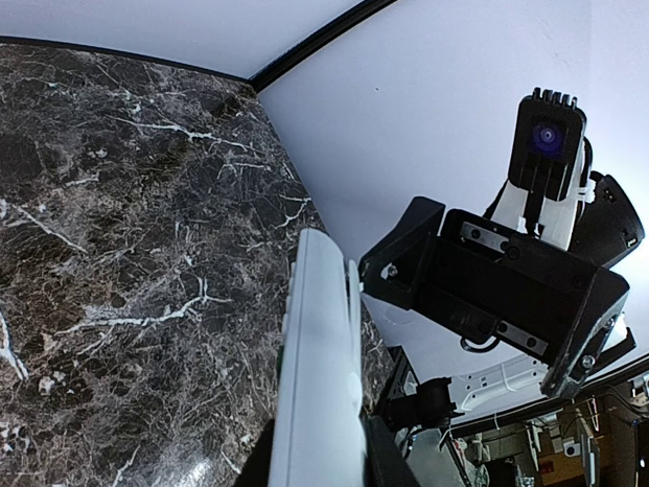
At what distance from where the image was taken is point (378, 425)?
8.4 centimetres

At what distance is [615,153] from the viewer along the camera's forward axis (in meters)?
0.558

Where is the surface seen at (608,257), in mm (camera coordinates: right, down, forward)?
(205, 10, 202)

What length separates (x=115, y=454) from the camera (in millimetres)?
232

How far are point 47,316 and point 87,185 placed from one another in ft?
0.486

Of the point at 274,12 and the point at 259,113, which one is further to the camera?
the point at 259,113

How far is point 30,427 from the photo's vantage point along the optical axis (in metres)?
0.182

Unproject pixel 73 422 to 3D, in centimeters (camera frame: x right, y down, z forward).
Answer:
(-20.2, 14.5, 21.5)

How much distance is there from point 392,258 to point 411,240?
17 millimetres

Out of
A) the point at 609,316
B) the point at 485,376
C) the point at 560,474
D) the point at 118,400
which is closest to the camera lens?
the point at 609,316

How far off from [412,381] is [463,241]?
0.692m

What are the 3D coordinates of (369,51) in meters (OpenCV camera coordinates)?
(0.101, -0.422, 0.711)

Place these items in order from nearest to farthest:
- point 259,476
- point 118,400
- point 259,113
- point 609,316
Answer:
point 259,476 → point 609,316 → point 118,400 → point 259,113

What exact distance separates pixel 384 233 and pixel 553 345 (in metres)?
0.634

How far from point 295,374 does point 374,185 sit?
2.385 feet

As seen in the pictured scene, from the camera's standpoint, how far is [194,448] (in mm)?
300

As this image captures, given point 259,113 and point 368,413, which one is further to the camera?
point 259,113

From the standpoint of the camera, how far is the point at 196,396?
0.333 m

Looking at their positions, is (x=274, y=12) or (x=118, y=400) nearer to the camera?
(x=118, y=400)

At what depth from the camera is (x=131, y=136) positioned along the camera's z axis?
1.291 feet

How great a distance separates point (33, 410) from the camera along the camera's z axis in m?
0.191

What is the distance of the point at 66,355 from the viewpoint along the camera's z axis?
23.6 cm

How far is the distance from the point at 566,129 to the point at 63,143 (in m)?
0.431
